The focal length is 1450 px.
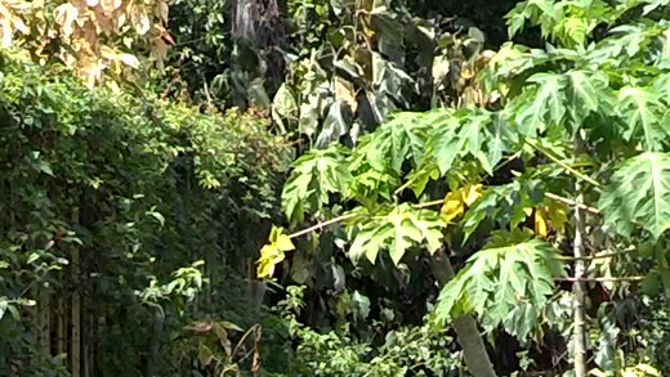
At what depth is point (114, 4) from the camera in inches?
276

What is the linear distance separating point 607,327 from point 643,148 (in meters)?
3.06

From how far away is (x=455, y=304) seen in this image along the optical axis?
4772 mm

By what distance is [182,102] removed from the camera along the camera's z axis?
26.9ft

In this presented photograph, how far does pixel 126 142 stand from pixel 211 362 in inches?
63.1

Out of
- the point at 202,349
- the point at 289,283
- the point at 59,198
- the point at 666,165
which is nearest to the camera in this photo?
the point at 666,165

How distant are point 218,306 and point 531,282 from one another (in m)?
3.11

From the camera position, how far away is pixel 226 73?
11.0m

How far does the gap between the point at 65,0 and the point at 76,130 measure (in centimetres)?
192

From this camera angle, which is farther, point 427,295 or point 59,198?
point 427,295

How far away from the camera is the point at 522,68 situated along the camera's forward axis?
4.76m

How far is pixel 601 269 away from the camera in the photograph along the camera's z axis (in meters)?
6.19

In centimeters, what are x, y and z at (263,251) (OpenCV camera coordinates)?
(-33, 30, 693)

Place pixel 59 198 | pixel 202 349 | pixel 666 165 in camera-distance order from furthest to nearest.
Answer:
pixel 202 349, pixel 59 198, pixel 666 165

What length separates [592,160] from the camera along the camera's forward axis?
5025mm

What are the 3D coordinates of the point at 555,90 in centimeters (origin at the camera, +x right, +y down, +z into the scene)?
(67, -30, 436)

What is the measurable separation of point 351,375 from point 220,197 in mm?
1347

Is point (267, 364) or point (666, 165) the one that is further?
point (267, 364)

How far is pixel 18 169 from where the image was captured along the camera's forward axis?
15.7ft

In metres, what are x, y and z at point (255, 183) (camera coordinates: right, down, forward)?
(-0.44, -0.03, 8.26)

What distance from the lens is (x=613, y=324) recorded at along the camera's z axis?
7604 millimetres

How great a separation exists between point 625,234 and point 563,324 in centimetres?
379

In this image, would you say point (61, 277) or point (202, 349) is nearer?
point (61, 277)
